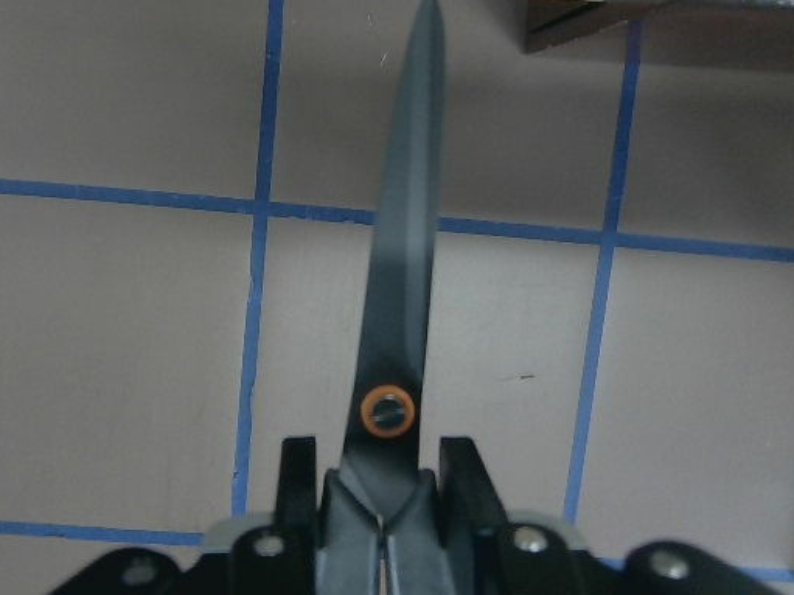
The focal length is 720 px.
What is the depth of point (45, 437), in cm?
49.9
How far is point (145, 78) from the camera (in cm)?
46.9
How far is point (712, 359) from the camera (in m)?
0.509
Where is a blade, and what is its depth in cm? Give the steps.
Pixel: (376, 466)
Endpoints: (376, 514), (412, 30)
Size in pixels = sqrt((412 - 376)^2 + (514 - 30)^2) = 485 px
Physical size: about 9.3 cm
Depth = focal length * physical size / size in pixels = 720 * 9.3 / 485 = 13.8 cm
